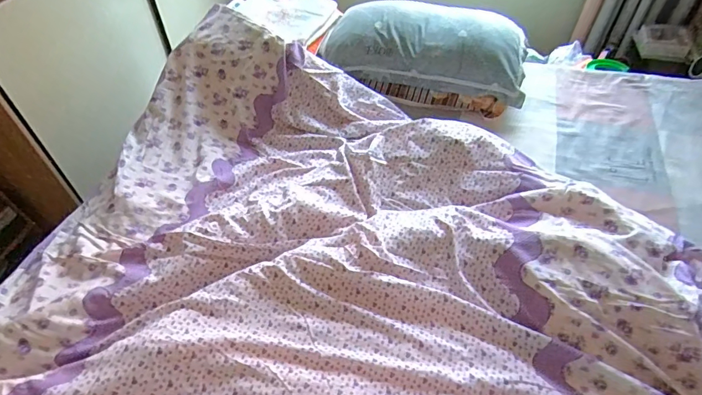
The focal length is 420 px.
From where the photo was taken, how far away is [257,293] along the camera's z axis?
0.92 m

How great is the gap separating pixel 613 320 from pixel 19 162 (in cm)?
177.9

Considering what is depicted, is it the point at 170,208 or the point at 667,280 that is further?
the point at 170,208

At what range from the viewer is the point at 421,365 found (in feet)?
2.73

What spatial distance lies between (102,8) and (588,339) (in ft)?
5.92

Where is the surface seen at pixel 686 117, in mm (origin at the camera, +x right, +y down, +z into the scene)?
(1052, -251, 1320)

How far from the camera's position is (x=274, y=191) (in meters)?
1.14

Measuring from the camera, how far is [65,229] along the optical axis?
108.8 centimetres

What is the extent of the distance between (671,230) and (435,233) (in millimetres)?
579

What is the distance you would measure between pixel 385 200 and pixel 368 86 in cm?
46.2

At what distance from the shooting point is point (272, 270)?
36.97 inches

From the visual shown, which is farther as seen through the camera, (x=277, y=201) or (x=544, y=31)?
(x=544, y=31)

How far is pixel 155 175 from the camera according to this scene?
1.16 metres

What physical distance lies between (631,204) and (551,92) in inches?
19.60

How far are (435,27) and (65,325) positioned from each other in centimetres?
126.7

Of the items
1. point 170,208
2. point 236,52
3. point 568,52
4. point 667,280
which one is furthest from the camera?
point 568,52

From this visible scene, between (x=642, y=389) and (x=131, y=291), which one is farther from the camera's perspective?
(x=131, y=291)

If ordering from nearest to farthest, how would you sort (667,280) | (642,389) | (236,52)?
(642,389) < (667,280) < (236,52)

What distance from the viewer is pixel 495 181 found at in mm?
1085

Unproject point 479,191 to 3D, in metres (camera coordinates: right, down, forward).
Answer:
(0.335, -0.014, 1.091)

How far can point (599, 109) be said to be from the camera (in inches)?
53.91

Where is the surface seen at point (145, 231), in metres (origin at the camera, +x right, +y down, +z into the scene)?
(-0.514, 0.085, 1.046)

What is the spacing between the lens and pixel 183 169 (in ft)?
3.94
